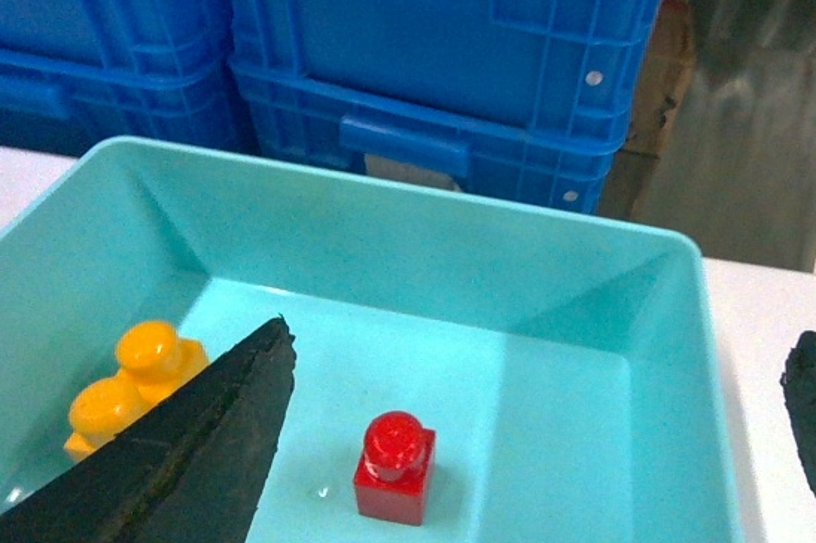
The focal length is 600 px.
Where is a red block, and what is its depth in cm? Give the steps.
Location: (392, 476)
Opposite edges: (360, 460), (430, 472)
Apparent size = sqrt((430 - 360)^2 + (472 - 460)^2) = 71 px
Physical size ≈ 3.1 cm
Distance = focal length * physical size / apparent size = 600 * 3.1 / 71 = 26.2 cm
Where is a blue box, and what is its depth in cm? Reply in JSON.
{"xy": [468, 0], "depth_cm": 38.2}
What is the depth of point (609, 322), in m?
0.341
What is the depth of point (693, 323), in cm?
26.9
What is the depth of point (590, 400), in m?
0.335
